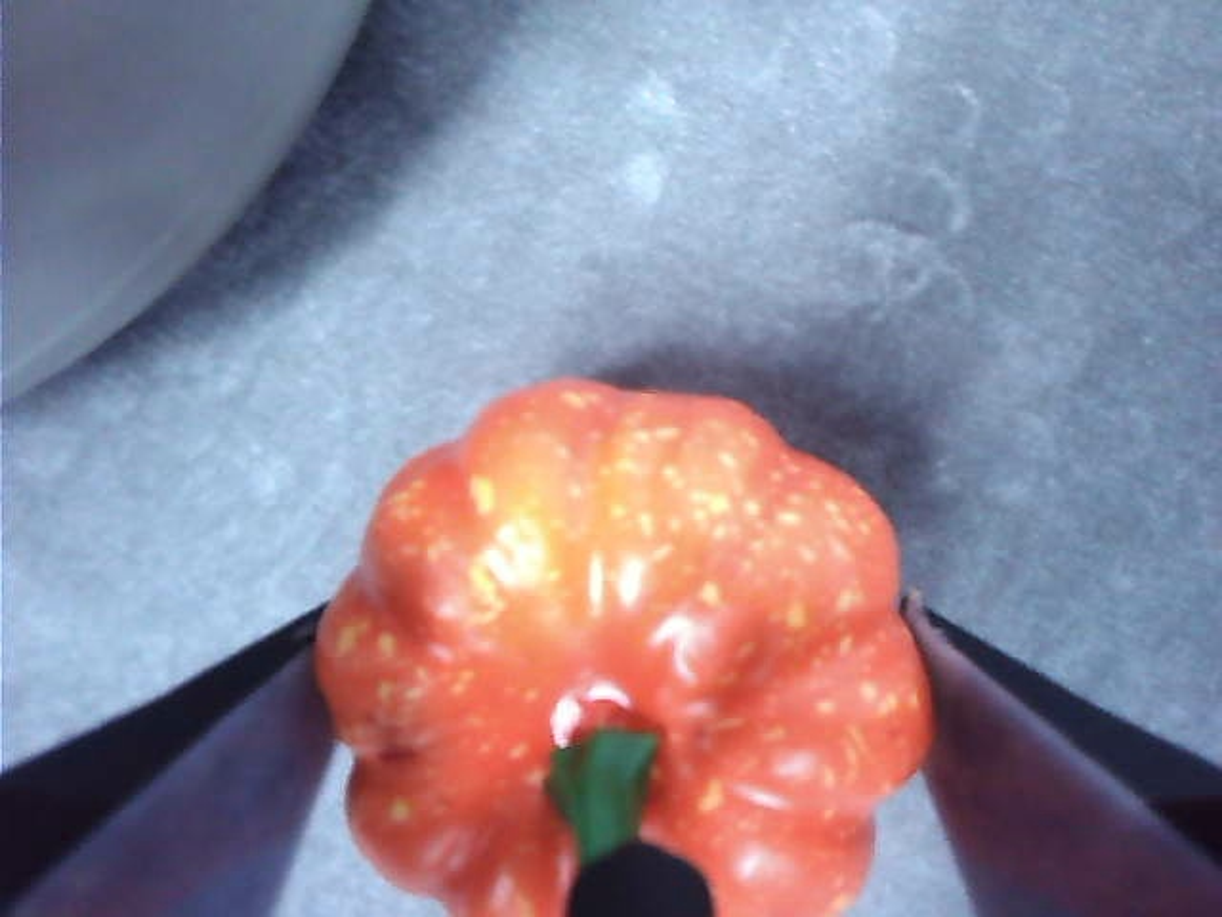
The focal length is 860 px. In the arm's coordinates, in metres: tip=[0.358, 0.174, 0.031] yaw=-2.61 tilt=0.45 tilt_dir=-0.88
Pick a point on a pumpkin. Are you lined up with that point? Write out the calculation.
Pumpkin: pixel (621, 639)
Where the gripper would land: (625, 622)
Error right in the image ≈ 0.002 m
Error up in the image ≈ 0.002 m
Image right, in the arm's axes = (cos(yaw), sin(yaw)) = (cos(-2.61), sin(-2.61)) = (-0.862, -0.507)
Image up, in the arm's axes = (-sin(yaw), cos(yaw)) = (0.507, -0.862)
Move = error right × image right + error up × image up = 0.002 × (-0.862, -0.507) + 0.002 × (0.507, -0.862) = (-0.001, -0.003) m
New position = tip + move = (0.358, 0.174) + (-0.001, -0.003) = (0.357, 0.171) m
Distance to move = √((-0.001)² + (-0.003)²) = 0.003 m
Lined up (within 0.02 m)? 0.003 < 0.02, so yes
